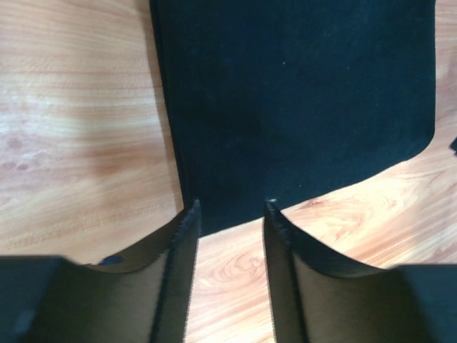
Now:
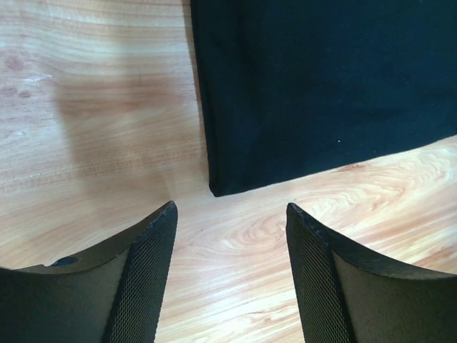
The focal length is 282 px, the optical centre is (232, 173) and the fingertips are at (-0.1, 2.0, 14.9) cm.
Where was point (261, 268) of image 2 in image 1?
[239, 303]
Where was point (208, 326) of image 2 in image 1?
out of view
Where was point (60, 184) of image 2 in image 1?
[51, 241]
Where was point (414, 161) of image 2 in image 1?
[366, 194]
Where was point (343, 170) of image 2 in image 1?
[304, 207]
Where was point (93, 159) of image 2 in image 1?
[81, 216]
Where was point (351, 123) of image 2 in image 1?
[306, 167]
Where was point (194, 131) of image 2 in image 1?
[169, 186]
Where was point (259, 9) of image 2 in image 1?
[218, 84]
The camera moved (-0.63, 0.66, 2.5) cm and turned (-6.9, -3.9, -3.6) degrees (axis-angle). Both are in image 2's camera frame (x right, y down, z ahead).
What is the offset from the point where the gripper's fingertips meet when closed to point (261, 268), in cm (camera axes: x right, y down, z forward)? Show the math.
Match in image 1: (239, 303)
Lens distortion: small, but the point shifts too little to triangulate reliably
Depth by eye ≈ 20.3 cm
Right of the camera = (x − centre x) × depth ÷ focal length = (261 − 232) × 20.3 ÷ 282 = 2.1 cm
Down from the camera = (y − centre y) × depth ÷ focal length = (268 − 173) × 20.3 ÷ 282 = 6.8 cm
Offset = (right, down, depth) − fingertips = (2.1, 6.8, 20.3) − (-0.1, 2.0, 14.9) = (2.2, 4.8, 5.4) cm
Between the fingers? no
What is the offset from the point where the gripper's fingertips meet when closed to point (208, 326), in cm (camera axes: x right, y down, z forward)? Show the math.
Match in image 1: out of view, so can't triangulate
Depth by eye ≈ 20.6 cm
Right of the camera = (x − centre x) × depth ÷ focal length = (208 − 232) × 20.6 ÷ 282 = -1.8 cm
Down from the camera = (y − centre y) × depth ÷ focal length = (326 − 173) × 20.6 ÷ 282 = 11.2 cm
Offset = (right, down, depth) − fingertips = (-1.8, 11.2, 20.6) − (-0.1, 2.0, 14.9) = (-1.7, 9.2, 5.7) cm
Between the fingers? no
